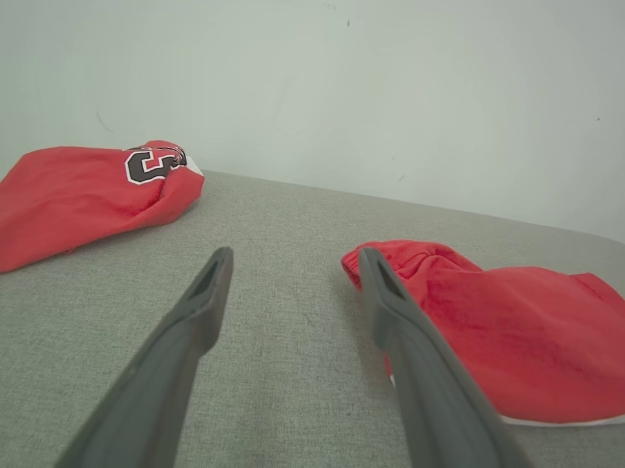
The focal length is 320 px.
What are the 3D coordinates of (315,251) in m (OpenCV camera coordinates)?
(0.002, 0.017, 0.313)

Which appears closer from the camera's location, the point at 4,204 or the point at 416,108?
the point at 4,204

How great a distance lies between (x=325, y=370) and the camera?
21.4 cm

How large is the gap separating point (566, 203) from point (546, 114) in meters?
0.231

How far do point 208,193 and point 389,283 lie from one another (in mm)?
331

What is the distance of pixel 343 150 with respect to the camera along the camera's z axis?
1.995 ft

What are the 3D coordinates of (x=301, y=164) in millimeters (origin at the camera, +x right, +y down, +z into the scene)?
(-21, -134, 609)

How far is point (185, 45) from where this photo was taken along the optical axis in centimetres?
48.6

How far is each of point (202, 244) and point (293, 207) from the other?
0.136 m

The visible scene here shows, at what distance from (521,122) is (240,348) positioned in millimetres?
681

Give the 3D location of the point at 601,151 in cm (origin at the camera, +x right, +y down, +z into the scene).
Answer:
(60.7, -17.4, 68.5)

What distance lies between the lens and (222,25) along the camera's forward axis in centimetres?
48.0

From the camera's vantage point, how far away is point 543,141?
2.149ft

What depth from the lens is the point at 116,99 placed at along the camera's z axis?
508 millimetres

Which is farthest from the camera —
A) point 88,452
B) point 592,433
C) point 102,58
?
point 102,58

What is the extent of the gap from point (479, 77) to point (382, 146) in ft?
0.669

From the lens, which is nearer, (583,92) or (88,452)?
(88,452)

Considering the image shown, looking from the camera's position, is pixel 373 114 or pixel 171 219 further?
pixel 373 114

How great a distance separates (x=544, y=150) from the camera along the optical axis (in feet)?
2.184

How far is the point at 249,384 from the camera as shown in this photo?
196 millimetres

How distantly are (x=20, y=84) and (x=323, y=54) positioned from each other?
507 mm

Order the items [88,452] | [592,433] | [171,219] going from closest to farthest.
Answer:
[88,452], [592,433], [171,219]

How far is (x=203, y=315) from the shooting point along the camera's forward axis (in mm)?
77
